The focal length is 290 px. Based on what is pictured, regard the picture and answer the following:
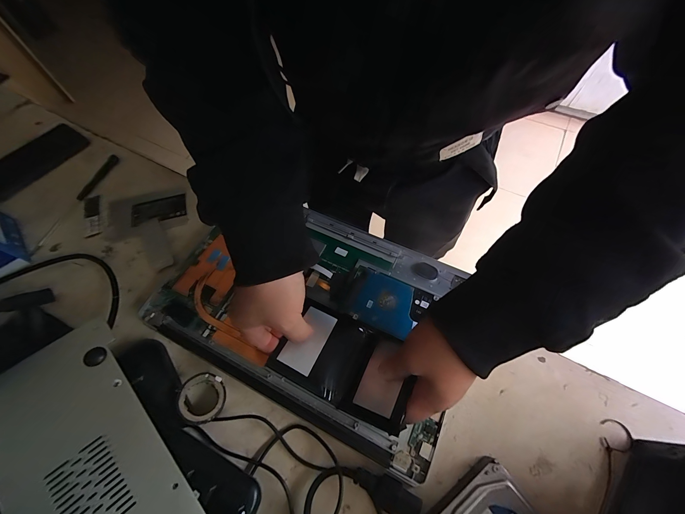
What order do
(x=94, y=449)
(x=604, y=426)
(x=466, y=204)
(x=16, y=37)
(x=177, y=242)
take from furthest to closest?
(x=16, y=37), (x=466, y=204), (x=177, y=242), (x=604, y=426), (x=94, y=449)

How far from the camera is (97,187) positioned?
0.450 metres

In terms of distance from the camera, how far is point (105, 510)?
0.697 ft

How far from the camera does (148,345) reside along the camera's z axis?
13.00 inches

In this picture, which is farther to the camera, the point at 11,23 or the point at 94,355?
the point at 11,23

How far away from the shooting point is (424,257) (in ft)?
1.240

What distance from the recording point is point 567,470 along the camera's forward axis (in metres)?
0.276

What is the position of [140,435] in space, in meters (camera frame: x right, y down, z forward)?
(-0.169, 0.149, 0.242)

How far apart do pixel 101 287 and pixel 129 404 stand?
0.638ft

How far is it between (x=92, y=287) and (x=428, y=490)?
0.449 metres

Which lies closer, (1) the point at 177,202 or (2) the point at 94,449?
(2) the point at 94,449

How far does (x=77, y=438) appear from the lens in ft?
0.759

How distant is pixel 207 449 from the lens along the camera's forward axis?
0.280 meters

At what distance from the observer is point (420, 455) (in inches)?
10.60

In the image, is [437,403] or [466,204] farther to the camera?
[466,204]

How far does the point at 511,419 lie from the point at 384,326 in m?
0.158

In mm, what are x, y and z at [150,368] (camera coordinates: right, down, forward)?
(-205, 120, 310)

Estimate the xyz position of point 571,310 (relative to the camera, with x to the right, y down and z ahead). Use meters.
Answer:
(0.151, 0.035, 0.191)

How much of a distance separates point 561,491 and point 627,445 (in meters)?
0.084

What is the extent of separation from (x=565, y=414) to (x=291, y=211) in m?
0.344

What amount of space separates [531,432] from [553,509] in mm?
58

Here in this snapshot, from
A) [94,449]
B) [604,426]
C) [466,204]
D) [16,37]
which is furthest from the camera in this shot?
[16,37]

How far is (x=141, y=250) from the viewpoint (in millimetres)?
400
